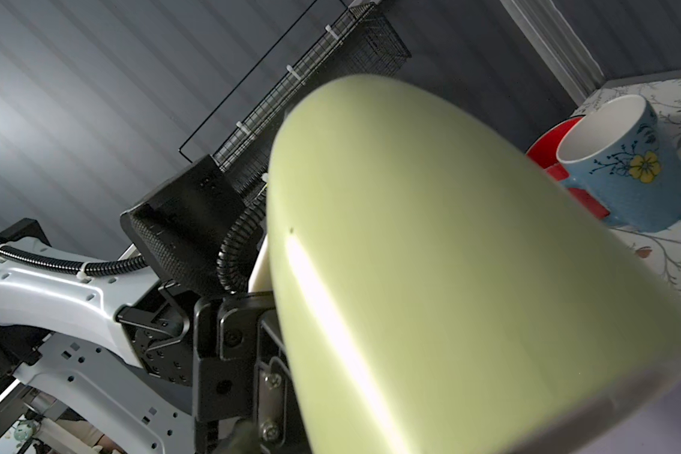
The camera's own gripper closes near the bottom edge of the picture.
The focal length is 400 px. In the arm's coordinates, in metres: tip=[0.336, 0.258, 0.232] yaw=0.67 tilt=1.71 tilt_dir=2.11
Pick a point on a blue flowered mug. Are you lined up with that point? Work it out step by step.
Blue flowered mug: pixel (632, 174)
Where the gripper would land, going straight down: (360, 442)
Gap right in the image ≈ 0.180 m
Gap up in the image ≈ 0.258 m
Image right, in the arm's axes = (cos(yaw), sin(yaw)) = (cos(0.67), sin(0.67)) = (0.784, 0.621)
Image up, in the arm's axes = (-sin(yaw), cos(yaw)) = (-0.621, 0.784)
Move = gap right * image right + gap up * image up = 0.180 * (0.784, 0.621) + 0.258 * (-0.621, 0.784) = (-0.019, 0.314) m
New position = tip + move = (0.336, 0.258) + (-0.019, 0.314) = (0.317, 0.572) m
Distance to move = sqrt((-0.019)^2 + 0.314^2) = 0.315 m
Lined up (within 0.02 m)? 0.315 >= 0.02, so no
